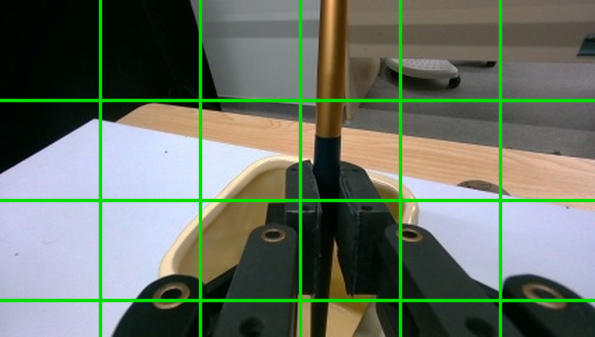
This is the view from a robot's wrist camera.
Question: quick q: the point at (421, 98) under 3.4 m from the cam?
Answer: Yes

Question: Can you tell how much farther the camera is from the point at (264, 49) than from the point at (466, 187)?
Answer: 1.13 m

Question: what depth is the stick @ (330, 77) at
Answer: 0.09 m

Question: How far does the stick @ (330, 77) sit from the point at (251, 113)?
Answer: 1.59 m

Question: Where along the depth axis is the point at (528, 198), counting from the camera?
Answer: 0.26 m

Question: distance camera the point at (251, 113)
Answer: 1.64 m

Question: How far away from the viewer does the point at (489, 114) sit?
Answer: 1.37 m

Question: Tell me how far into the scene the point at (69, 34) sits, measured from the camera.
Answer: 1.07 m

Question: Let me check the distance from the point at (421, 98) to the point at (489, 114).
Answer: 0.32 m

